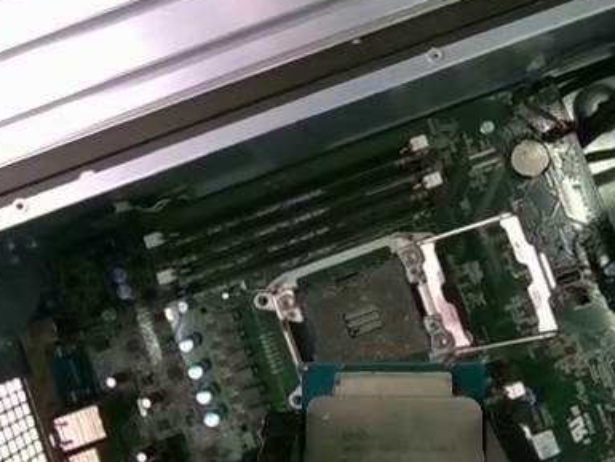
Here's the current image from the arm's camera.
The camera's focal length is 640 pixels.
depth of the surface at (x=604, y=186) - 13.6 in.
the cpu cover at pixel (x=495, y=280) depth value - 13.2 in.
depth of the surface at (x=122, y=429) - 13.8 in.
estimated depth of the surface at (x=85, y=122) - 14.9 in.
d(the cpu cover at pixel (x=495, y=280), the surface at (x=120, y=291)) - 7.9 in.
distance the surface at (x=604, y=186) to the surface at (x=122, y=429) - 11.6 in.
